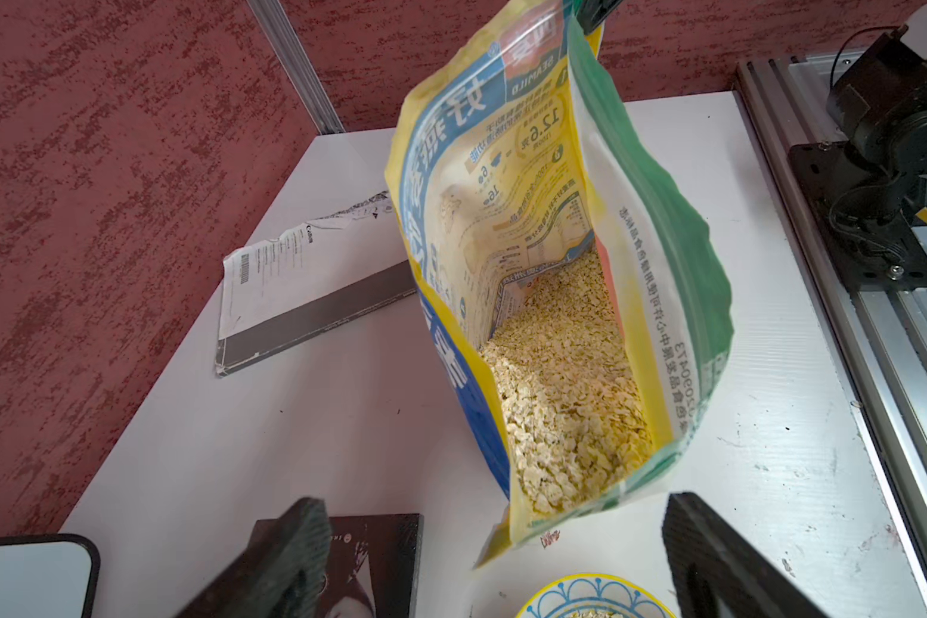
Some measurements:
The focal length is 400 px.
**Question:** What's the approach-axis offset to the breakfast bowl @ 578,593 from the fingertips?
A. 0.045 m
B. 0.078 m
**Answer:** B

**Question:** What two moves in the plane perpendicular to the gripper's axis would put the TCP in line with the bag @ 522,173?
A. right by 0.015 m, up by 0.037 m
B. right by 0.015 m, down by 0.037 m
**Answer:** A

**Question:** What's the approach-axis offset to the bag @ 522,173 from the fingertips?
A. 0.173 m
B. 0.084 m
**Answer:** A

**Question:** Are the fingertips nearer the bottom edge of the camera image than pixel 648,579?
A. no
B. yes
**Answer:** A

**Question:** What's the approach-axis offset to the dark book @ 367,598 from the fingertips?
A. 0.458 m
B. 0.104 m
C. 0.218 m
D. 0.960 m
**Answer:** B

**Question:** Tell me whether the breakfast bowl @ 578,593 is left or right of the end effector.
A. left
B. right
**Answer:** B

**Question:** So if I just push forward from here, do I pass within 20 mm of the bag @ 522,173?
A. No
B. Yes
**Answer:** A

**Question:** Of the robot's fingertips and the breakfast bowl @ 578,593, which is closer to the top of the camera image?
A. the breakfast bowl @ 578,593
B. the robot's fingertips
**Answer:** B

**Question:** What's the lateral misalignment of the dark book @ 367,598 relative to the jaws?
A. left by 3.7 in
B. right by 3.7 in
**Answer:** A

